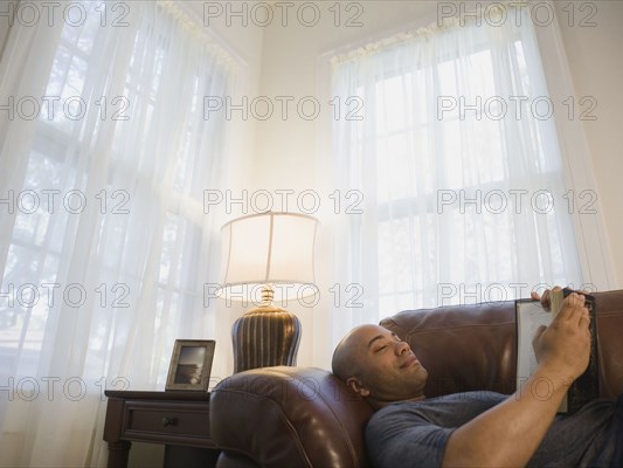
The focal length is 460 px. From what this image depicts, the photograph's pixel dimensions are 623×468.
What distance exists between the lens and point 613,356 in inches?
44.6

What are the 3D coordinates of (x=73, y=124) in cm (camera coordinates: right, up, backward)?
(-93, 43, -182)

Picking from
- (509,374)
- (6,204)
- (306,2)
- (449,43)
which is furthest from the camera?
(306,2)

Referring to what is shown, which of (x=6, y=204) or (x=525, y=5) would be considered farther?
(x=525, y=5)

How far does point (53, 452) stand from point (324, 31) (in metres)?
2.66

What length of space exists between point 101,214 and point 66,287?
32 centimetres

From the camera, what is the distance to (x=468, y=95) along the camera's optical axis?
2.29m

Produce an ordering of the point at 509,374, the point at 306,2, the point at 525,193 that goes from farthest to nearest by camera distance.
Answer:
the point at 306,2
the point at 525,193
the point at 509,374

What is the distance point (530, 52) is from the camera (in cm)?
221

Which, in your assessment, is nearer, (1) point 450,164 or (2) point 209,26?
(1) point 450,164

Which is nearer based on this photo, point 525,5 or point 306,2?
point 525,5

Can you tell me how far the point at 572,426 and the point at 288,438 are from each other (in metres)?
0.54

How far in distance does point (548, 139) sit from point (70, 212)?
201cm

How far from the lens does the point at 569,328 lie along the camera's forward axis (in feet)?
2.90

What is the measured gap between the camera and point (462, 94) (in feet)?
7.57

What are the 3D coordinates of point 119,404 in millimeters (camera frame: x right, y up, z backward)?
(-696, -618, -1689)

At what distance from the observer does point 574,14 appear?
7.27 feet

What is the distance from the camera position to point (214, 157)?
2529mm

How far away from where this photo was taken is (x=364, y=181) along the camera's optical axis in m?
2.41

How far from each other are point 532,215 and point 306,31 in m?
1.96

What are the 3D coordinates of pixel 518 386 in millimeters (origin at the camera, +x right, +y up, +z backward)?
(458, -338, -1017)

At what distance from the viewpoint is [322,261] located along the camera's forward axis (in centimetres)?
243

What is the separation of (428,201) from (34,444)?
71.6 inches
